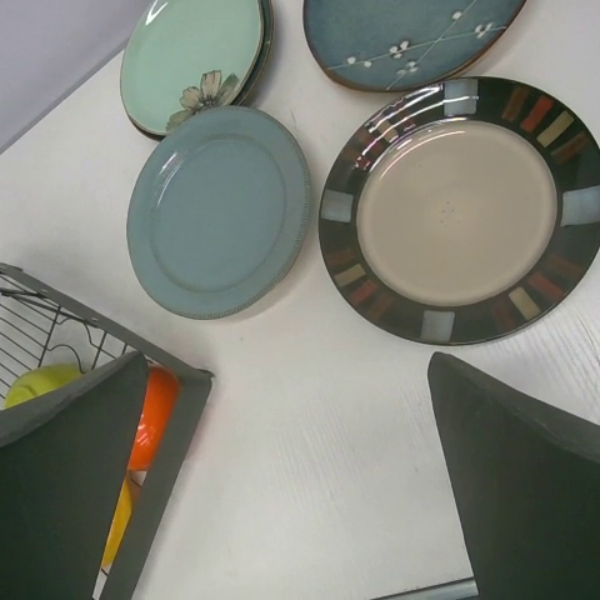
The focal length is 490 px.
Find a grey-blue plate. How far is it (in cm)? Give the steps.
Location: (220, 200)
Endpoints: (196, 317), (241, 107)
Span in the image = √((241 - 196)² + (317 - 107)²) = 215 px
True span ≈ 21.9 cm
Distance = focal length · true span / span in the image = 490 · 21.9 / 215 = 49.9 cm
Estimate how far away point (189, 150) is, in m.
0.530
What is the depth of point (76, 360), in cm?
58.7
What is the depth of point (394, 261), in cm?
42.1
